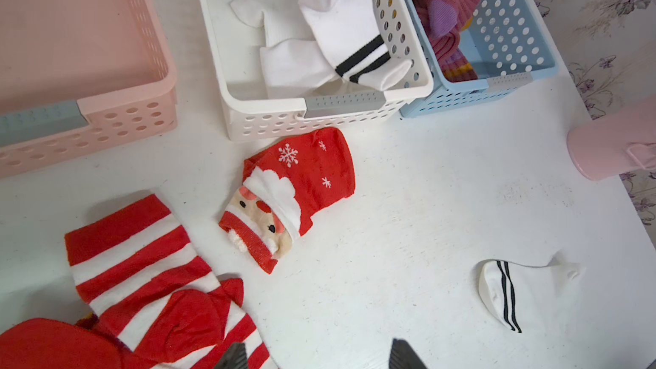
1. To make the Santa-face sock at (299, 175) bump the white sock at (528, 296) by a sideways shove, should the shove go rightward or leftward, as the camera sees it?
Rightward.
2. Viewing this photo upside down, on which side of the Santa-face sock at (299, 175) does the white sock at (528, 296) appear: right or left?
Left.
